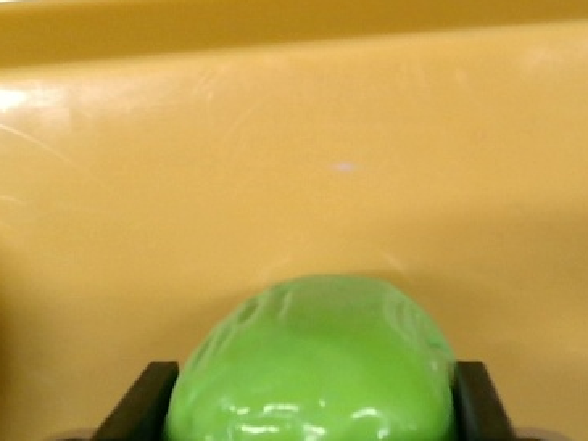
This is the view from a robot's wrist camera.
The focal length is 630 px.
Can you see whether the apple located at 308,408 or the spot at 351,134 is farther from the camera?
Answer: spot at 351,134
